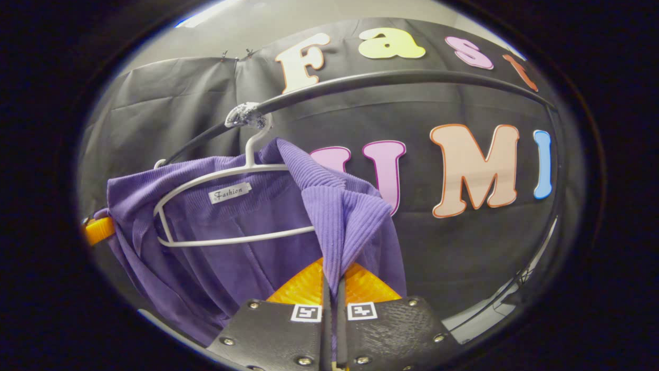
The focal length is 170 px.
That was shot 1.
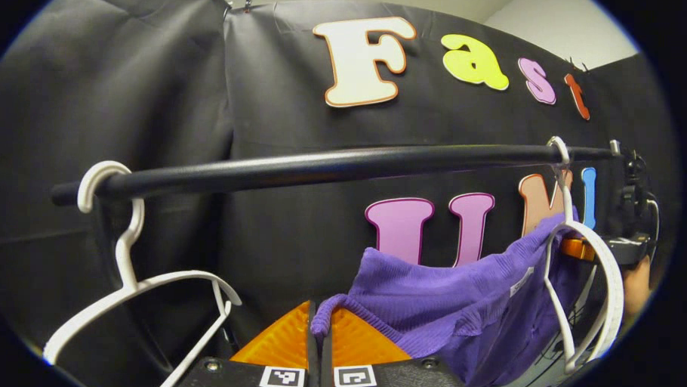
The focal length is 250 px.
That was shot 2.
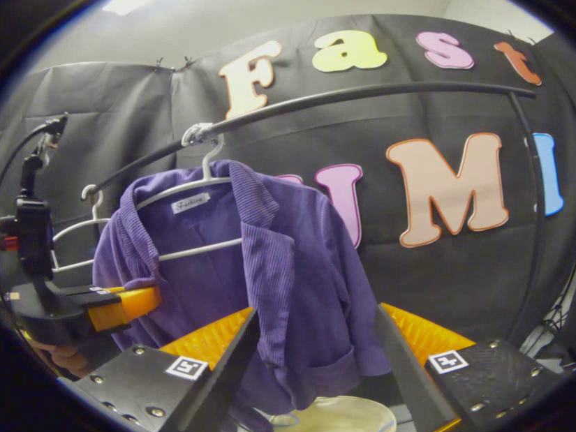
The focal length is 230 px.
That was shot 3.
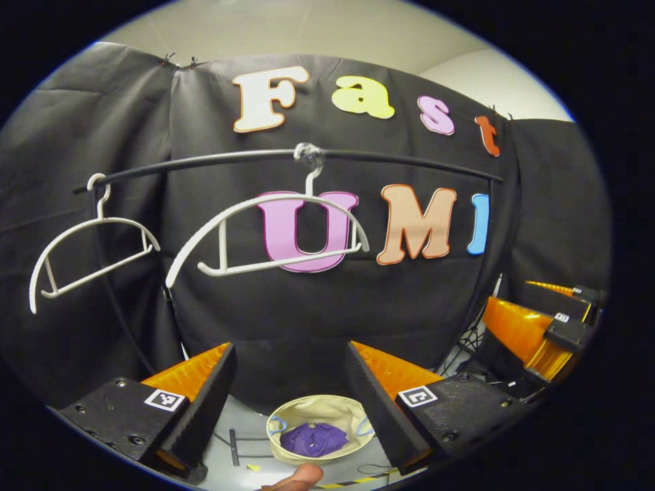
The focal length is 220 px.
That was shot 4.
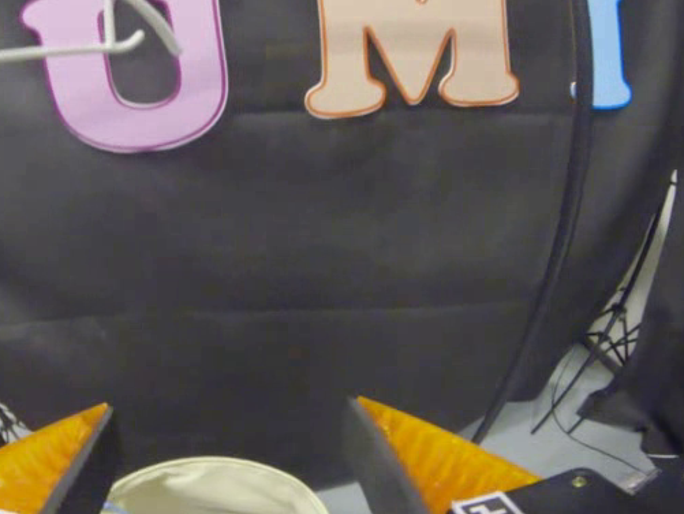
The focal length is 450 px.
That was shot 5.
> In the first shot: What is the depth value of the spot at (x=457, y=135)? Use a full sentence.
The spot at (x=457, y=135) is at a depth of 34.3cm.
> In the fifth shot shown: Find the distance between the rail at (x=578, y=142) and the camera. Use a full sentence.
Seen from the camera, the rail at (x=578, y=142) lies at a depth of 31.7cm.
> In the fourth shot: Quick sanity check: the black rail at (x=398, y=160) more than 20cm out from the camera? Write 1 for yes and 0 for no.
1
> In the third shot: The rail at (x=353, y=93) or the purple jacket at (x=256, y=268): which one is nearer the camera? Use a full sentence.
Between the rail at (x=353, y=93) and the purple jacket at (x=256, y=268), the one more in the foreground is the rail.
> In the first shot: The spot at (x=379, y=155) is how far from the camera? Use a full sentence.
Measured from the camera, the spot at (x=379, y=155) is 47.2cm away.
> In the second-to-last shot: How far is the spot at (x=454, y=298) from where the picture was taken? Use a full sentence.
The spot at (x=454, y=298) lies at roughly 75.8cm from the camera.
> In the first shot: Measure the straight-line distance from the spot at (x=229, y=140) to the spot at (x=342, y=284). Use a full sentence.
The distance separating the spot at (x=229, y=140) and the spot at (x=342, y=284) is roughly 68.9cm.
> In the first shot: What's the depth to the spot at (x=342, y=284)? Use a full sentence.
By my estimate, the spot at (x=342, y=284) is 8.9cm from the camera.
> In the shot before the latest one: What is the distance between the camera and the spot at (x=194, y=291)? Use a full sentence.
Looking through the camera, the spot at (x=194, y=291) is about 61.0cm away.
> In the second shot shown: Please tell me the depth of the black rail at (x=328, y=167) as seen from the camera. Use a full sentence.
The camera is separated from the black rail at (x=328, y=167) by 10.8cm.
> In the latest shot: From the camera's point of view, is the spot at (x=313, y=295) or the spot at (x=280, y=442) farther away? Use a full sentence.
Between the spot at (x=313, y=295) and the spot at (x=280, y=442), the one that lies farther from the camera is the spot at (x=280, y=442).
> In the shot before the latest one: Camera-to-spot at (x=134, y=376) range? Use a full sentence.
From the lens, the spot at (x=134, y=376) is about 34.1cm away.
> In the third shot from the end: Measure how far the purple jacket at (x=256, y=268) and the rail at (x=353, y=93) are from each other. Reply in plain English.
Straight-line distance, the purple jacket at (x=256, y=268) to the rail at (x=353, y=93): 28.0cm.
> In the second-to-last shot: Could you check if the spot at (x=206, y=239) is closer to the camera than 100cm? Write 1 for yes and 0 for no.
1
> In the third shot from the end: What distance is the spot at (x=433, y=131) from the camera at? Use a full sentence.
The spot at (x=433, y=131) is at a depth of 45.5cm.
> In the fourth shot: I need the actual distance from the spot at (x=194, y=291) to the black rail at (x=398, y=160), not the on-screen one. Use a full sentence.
Between the spot at (x=194, y=291) and the black rail at (x=398, y=160), the distance is 71.1cm.
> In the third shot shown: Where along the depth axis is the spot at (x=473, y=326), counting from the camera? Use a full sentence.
The distance between the lens and the spot at (x=473, y=326) is 43.5cm.
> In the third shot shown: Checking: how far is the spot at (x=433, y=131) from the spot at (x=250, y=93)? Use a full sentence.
In the real scene, the spot at (x=433, y=131) and the spot at (x=250, y=93) are separated by 58.9cm, point to point.
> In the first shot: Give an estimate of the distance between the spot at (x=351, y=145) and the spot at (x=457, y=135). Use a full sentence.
The distance separating the spot at (x=351, y=145) and the spot at (x=457, y=135) is roughly 32.4cm.
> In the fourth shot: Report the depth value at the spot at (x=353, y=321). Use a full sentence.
The camera sees the spot at (x=353, y=321) at a depth of 74.6cm.
